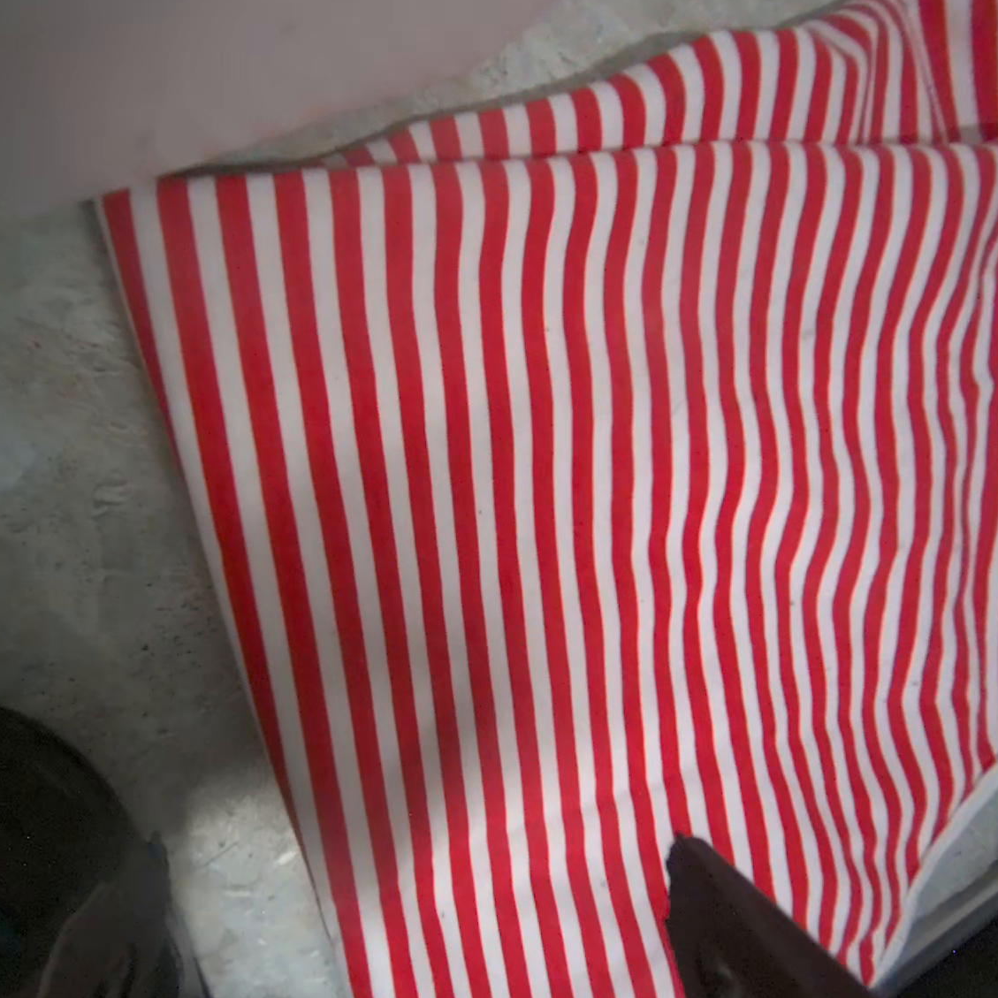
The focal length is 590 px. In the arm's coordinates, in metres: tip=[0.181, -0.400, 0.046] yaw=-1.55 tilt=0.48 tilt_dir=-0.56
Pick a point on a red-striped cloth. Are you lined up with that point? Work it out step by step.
Red-striped cloth: pixel (666, 389)
Spot straight below the gripper: (368, 766)
Gap right in the image ≈ 0.071 m
Gap up in the image ≈ 0.078 m
Image right, in the arm's axes = (cos(yaw), sin(yaw)) = (cos(-1.55), sin(-1.55)) = (0.021, -1.000)
Image up, in the arm's axes = (-sin(yaw), cos(yaw)) = (1.000, 0.021)
Move = gap right · image right + gap up · image up = 0.071 · (0.021, -1.000) + 0.078 · (1.000, 0.021) = (0.079, -0.069) m
Goal = tip + move = (0.181, -0.400) + (0.079, -0.069) = (0.260, -0.469) m
Length of the move = √(0.079² + (-0.069)²) = 0.105 m
Lined up (within 0.02 m)? 0.105 ≥ 0.02, so no
